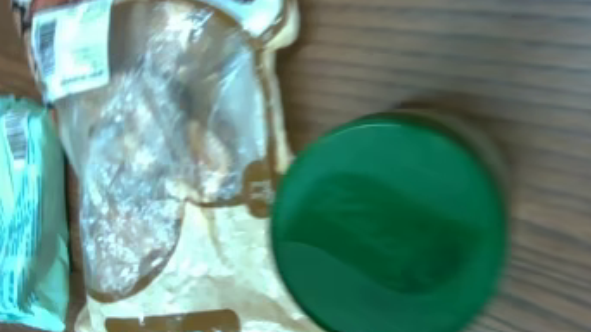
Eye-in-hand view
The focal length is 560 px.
the point at (194, 189) camera range (cm): 23.7
camera depth of the point at (114, 322) (cm): 25.3
true distance the point at (586, 279) to the point at (11, 57) (cm): 29.6
range to the point at (11, 57) (cm): 30.0
